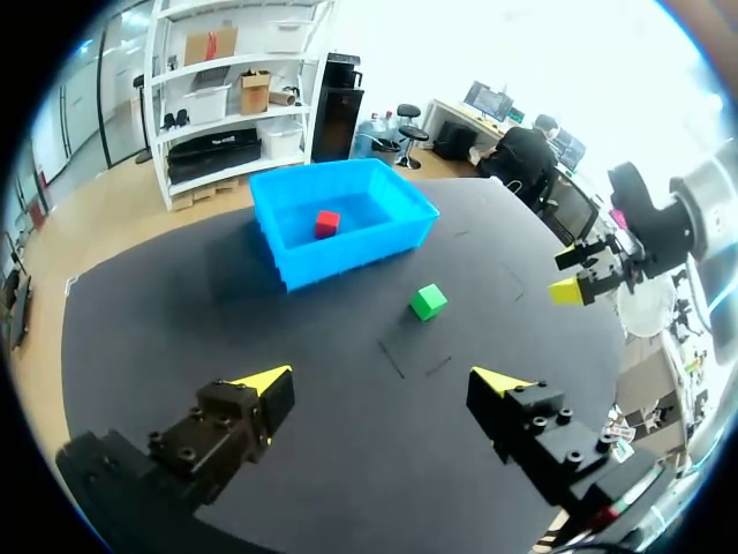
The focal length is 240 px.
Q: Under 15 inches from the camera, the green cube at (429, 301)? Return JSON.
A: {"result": true}
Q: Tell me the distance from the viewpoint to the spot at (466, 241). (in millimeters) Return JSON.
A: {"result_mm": 429}
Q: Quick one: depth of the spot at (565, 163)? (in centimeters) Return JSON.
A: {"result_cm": 169.8}
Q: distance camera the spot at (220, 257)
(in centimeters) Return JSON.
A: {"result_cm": 27.9}
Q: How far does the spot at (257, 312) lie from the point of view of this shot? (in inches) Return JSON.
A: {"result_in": 9.9}
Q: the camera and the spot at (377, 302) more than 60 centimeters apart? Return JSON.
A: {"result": false}
